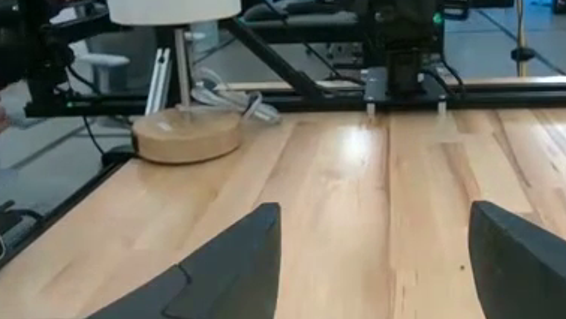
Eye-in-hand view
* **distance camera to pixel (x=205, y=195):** 53.8 centimetres
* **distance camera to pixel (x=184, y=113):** 66.9 centimetres
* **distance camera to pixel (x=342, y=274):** 38.8 centimetres
